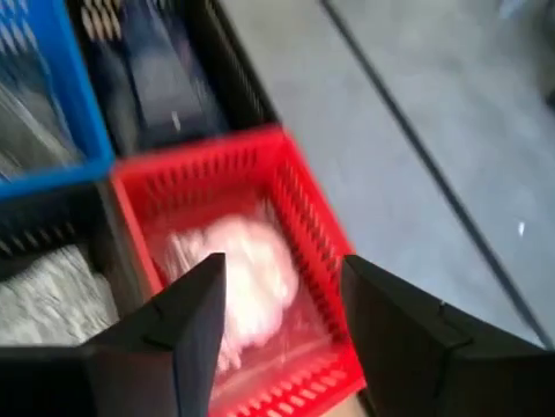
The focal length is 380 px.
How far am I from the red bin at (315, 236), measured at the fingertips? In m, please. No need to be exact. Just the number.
0.13
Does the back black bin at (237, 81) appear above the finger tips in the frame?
yes
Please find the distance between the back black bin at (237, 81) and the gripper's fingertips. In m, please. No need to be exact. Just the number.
0.19
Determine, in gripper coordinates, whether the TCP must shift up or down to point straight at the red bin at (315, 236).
down
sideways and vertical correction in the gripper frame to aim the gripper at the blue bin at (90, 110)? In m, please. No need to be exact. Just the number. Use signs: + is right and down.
(-0.10, -0.03)
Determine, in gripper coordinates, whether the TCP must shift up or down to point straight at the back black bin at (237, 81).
up
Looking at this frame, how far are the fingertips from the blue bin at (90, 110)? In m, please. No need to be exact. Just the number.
0.15
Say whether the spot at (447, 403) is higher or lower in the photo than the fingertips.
lower
